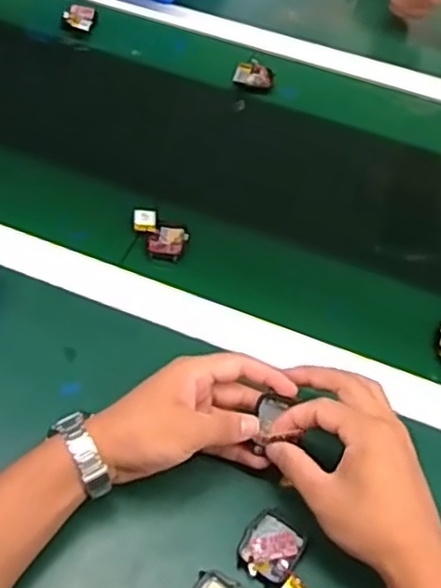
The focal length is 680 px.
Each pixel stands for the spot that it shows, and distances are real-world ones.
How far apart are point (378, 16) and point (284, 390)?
652mm

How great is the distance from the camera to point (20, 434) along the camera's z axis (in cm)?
50.0

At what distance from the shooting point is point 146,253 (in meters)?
0.61

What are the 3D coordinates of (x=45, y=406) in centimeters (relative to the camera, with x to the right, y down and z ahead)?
(-13.3, 8.6, 51.4)

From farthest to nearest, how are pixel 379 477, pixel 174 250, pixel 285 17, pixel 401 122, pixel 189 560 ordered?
pixel 285 17 > pixel 401 122 > pixel 174 250 > pixel 189 560 > pixel 379 477

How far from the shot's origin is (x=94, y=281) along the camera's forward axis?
96.6 cm

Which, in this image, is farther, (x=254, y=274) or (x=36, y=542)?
(x=254, y=274)

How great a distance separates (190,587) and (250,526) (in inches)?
2.23

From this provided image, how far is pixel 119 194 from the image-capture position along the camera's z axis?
81.1 centimetres

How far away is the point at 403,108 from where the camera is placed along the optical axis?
0.80m

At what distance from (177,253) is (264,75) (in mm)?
285

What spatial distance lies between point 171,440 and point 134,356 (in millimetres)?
139

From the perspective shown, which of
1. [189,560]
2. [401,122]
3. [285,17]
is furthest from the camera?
[285,17]

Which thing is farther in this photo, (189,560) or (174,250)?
(174,250)

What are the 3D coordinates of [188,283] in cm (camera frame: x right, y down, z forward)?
(-2.9, -0.9, 62.2)

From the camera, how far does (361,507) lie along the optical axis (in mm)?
417

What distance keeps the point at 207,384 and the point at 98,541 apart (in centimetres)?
12.7

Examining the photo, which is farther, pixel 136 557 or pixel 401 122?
pixel 401 122

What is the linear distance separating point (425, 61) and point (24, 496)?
79.0 centimetres

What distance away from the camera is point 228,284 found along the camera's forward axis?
2.053ft

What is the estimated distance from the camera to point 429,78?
0.90 metres

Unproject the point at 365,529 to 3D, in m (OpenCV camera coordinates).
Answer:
(0.087, 0.141, 0.414)

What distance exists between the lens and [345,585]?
455mm
